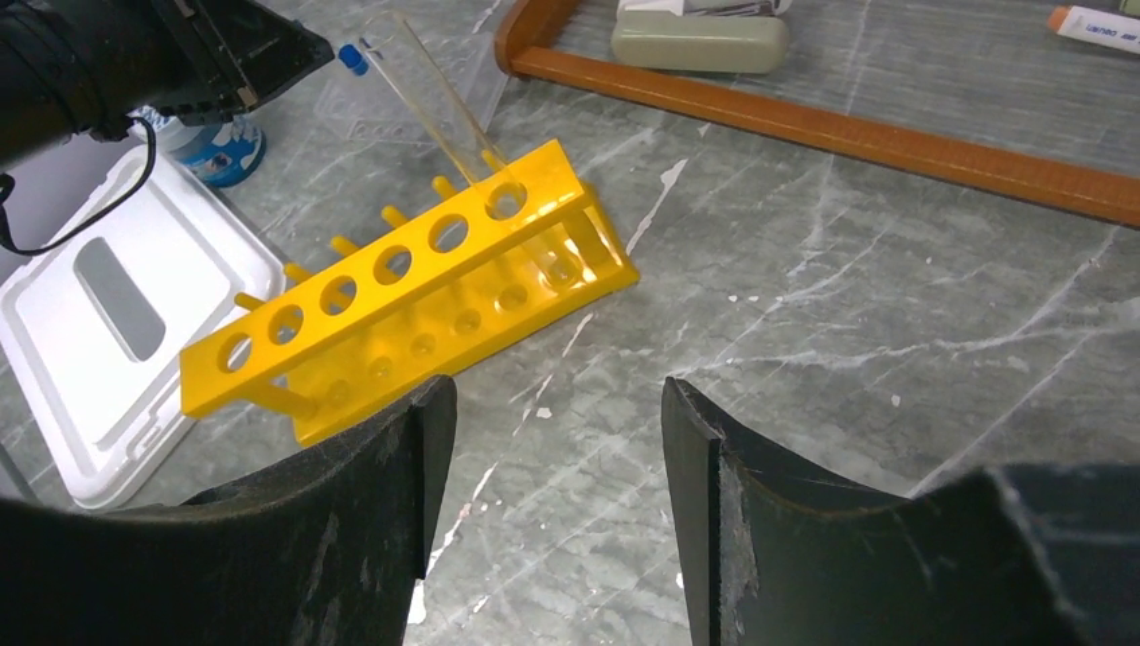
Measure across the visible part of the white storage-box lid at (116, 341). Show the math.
Physical size ≈ 21.2 cm
Edge pixels: (36, 420), (239, 222)
Apparent size = √((239 − 36)² + (420 − 222)²) = 284 px
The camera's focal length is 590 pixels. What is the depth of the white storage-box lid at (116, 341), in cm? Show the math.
Depth = focal length × physical size ÷ apparent size = 590 × 21.2 ÷ 284 = 44.0 cm
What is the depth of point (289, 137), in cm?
49.7
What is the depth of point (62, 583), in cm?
4.1
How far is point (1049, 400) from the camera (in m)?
0.254
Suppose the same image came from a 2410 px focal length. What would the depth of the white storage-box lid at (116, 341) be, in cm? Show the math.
Depth = focal length × physical size ÷ apparent size = 2410 × 21.2 ÷ 284 = 179.9 cm
